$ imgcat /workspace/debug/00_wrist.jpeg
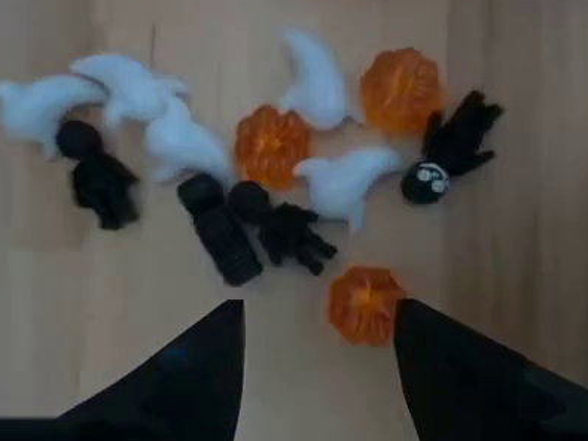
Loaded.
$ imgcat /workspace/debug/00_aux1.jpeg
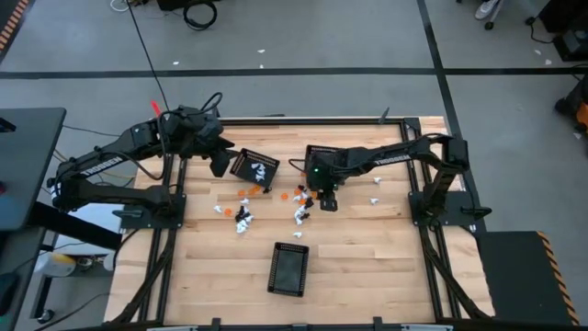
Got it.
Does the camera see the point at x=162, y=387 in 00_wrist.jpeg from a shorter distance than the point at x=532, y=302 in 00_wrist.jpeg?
yes

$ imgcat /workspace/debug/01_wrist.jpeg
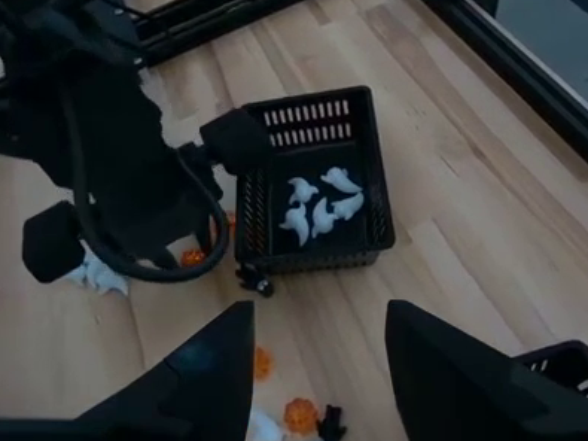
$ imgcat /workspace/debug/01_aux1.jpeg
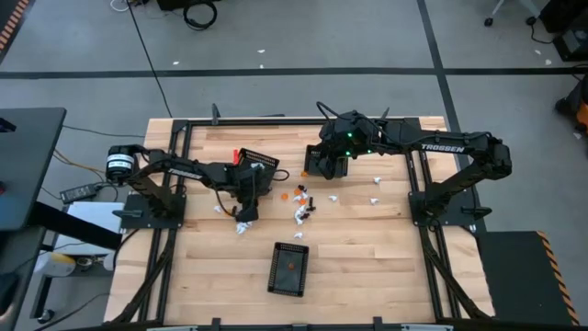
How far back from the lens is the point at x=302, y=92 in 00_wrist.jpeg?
14.1 cm

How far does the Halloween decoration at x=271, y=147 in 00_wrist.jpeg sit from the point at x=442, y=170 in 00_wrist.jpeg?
4.8 cm

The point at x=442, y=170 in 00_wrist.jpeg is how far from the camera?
13.5 cm

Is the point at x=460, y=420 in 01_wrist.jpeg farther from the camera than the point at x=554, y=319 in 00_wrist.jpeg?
no

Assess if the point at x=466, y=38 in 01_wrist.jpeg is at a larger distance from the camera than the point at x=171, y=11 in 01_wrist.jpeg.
no

